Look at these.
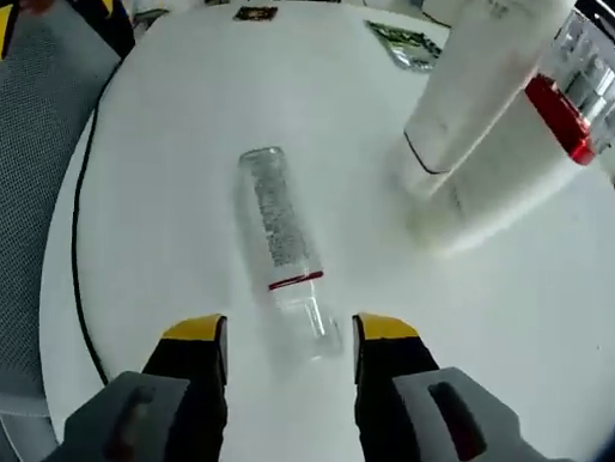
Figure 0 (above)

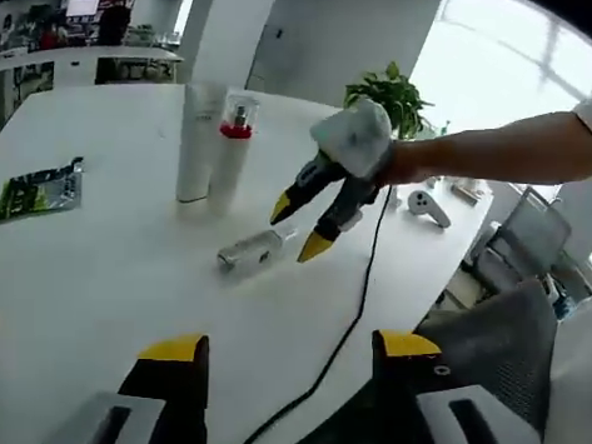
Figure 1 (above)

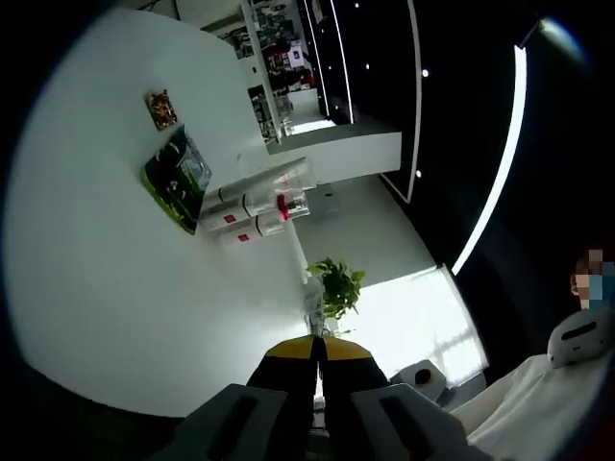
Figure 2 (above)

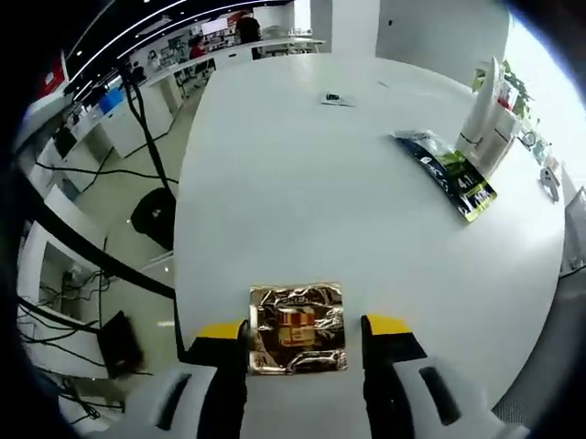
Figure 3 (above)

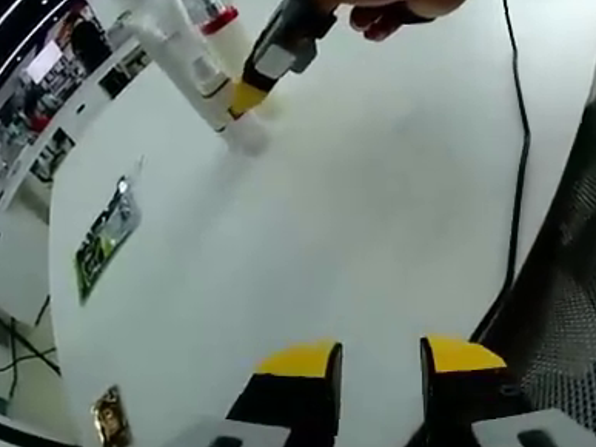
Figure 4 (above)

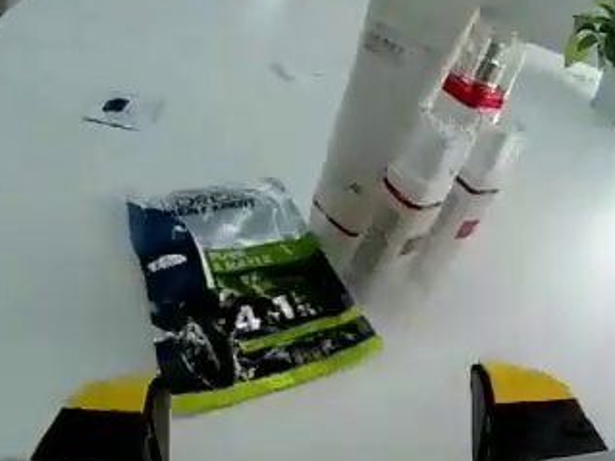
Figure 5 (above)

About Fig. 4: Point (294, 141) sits 30.8 cm from the camera.
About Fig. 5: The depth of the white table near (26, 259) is 20.7 cm.
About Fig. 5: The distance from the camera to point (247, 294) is 22.8 cm.
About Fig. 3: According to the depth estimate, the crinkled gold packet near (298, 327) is 11.8 cm from the camera.
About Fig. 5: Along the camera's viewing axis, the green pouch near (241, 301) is 22.3 cm out.
